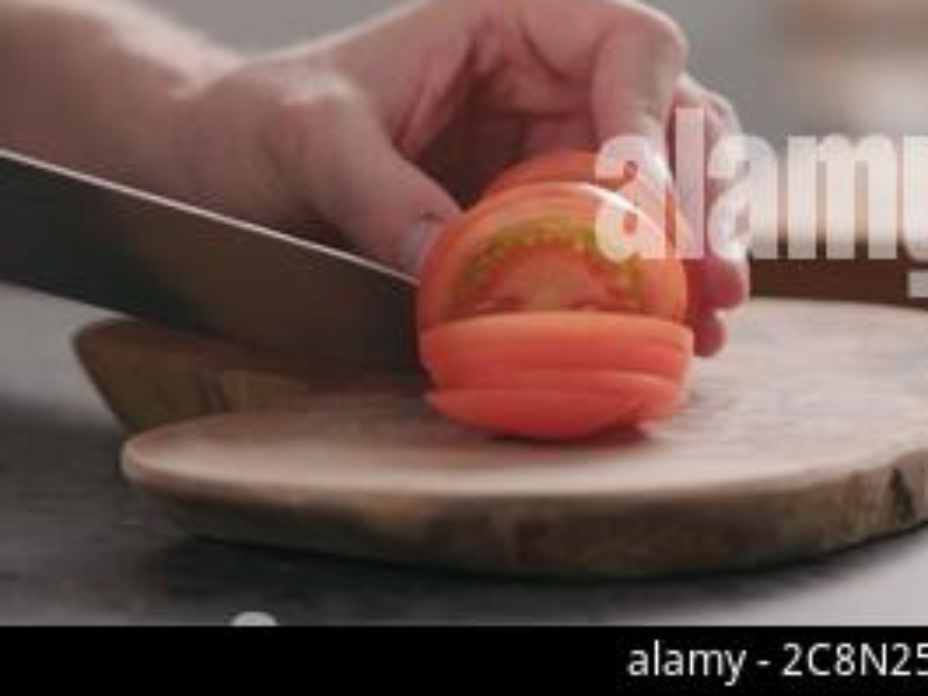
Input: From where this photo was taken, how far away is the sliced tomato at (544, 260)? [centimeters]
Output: About 96.8 cm from the camera.
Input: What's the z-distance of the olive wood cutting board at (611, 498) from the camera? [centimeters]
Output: The depth is 91.0 cm.
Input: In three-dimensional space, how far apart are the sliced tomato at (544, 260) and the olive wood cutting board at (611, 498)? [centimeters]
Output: About 8.1 cm apart.
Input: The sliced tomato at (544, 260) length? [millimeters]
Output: Around 59 mm, longest side.
